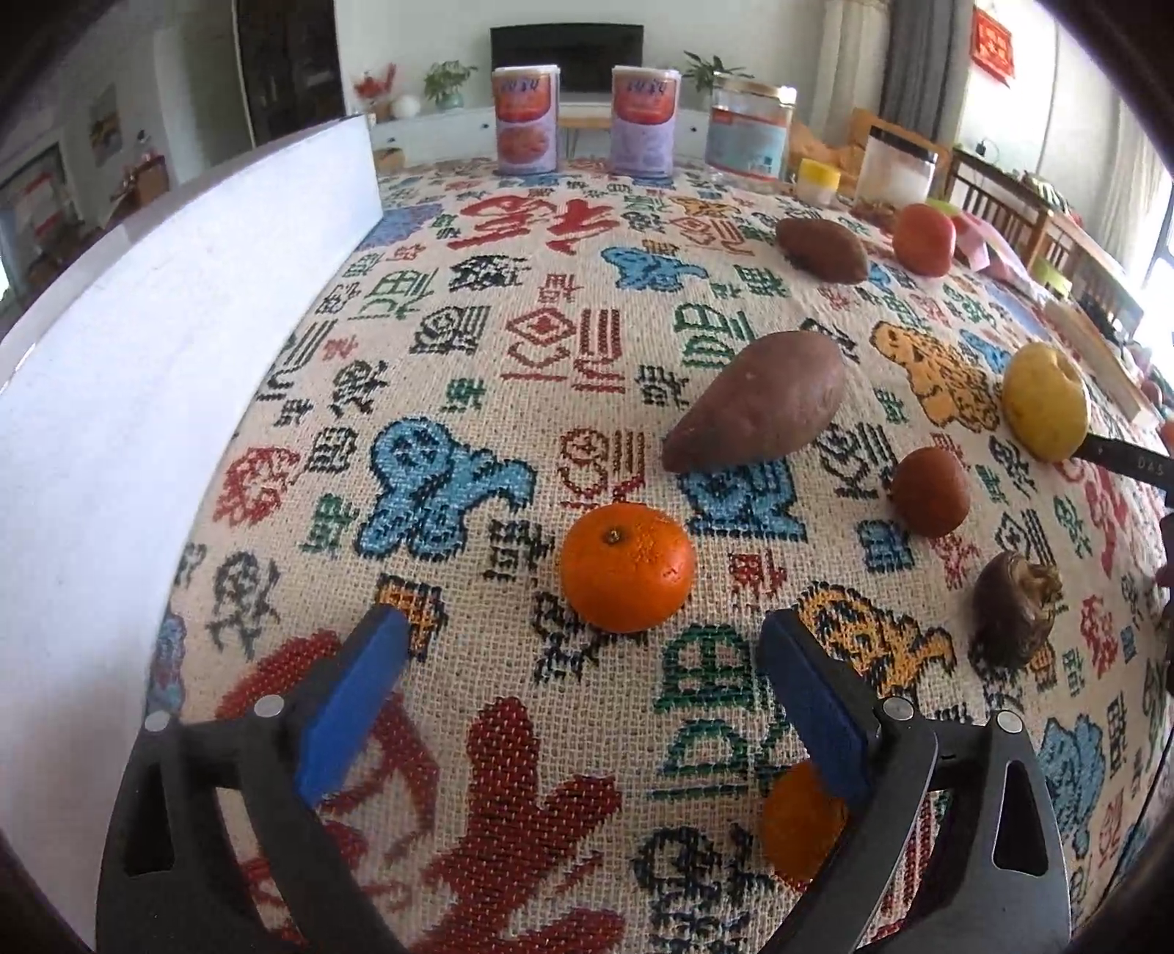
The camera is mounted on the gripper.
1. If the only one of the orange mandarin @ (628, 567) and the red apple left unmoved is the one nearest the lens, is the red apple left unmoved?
no
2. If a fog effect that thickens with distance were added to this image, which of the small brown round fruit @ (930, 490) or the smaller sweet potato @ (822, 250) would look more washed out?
the smaller sweet potato
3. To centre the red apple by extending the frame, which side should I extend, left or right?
right
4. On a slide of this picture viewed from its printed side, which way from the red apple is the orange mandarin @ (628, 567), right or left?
left
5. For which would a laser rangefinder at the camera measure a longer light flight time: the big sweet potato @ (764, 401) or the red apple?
the red apple
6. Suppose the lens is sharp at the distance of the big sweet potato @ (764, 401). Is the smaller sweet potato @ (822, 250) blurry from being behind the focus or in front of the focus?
behind the focus
